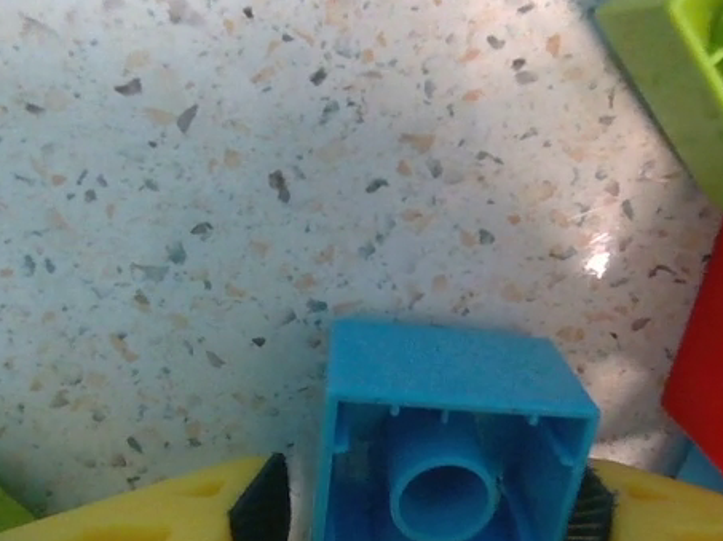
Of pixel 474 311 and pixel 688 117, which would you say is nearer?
pixel 688 117

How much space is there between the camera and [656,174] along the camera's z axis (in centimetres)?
8.4

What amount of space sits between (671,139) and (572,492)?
0.154ft

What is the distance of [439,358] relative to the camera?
7.9 cm

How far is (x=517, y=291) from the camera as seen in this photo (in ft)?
0.294

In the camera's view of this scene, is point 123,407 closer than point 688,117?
No

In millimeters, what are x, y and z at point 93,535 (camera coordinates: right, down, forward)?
(-29, 29, 71)

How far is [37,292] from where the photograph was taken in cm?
8.8

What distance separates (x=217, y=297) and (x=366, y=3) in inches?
1.73

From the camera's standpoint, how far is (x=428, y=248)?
0.087 meters

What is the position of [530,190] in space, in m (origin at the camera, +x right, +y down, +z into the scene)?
(0.023, -0.011, 0.084)

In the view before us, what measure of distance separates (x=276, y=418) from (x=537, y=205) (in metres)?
0.050

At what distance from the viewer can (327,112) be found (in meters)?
0.080

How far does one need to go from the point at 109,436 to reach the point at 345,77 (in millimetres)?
63

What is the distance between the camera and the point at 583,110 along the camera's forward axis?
0.081m

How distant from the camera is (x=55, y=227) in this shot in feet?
0.279

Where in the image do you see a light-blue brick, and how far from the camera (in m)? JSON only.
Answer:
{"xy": [447, 438], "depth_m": 0.076}

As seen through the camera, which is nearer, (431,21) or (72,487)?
(431,21)
